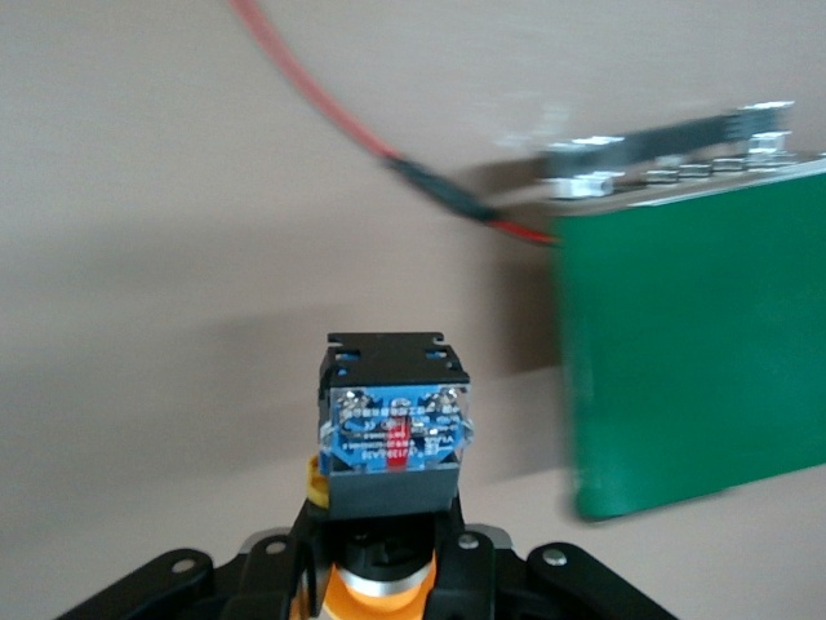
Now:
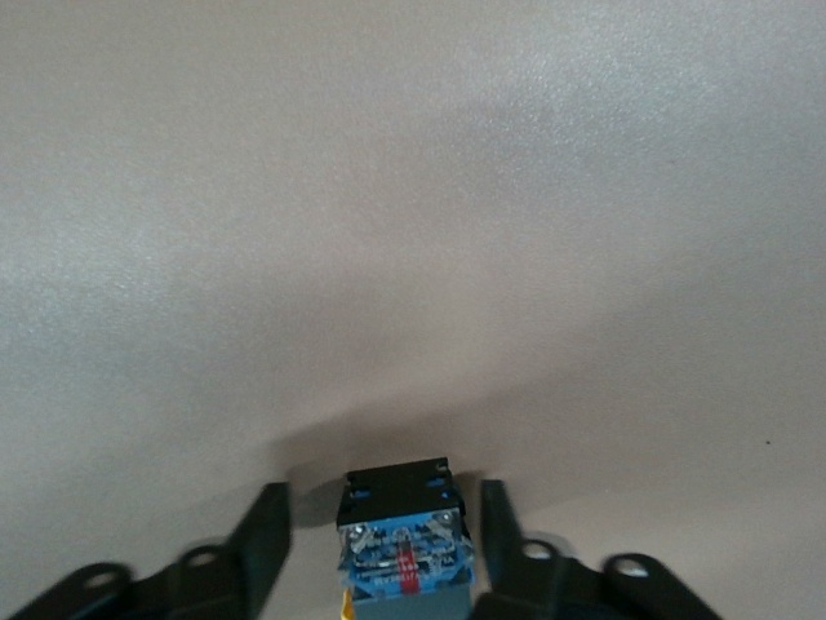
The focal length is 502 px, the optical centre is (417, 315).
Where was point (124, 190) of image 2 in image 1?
out of view
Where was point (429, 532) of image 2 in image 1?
moved
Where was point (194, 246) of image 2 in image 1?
out of view
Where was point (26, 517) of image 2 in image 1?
out of view
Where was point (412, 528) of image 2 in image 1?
moved
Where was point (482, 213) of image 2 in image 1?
out of view
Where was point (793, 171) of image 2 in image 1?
out of view
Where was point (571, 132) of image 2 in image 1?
out of view
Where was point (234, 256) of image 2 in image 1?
out of view
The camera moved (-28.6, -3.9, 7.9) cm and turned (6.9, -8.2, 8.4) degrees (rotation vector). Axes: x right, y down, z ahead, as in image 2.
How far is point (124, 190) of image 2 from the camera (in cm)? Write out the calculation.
Match in image 1: out of view, so can't triangulate
Estimated depth ≈ 13.4 cm
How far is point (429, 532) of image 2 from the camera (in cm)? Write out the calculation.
Match in image 1: it moved, so can't triangulate
Estimated depth ≈ 13.2 cm
